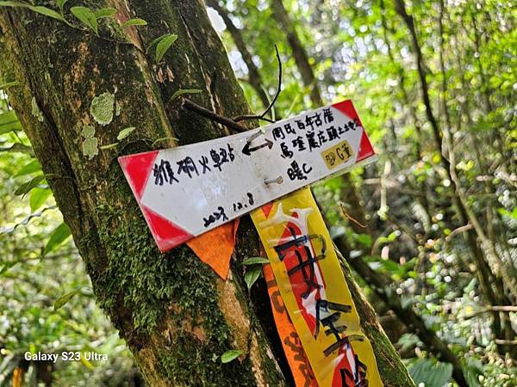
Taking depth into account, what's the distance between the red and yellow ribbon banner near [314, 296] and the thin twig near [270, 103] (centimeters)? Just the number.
26.5

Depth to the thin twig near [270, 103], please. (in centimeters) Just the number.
93.7

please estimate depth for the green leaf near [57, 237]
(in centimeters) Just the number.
106.0

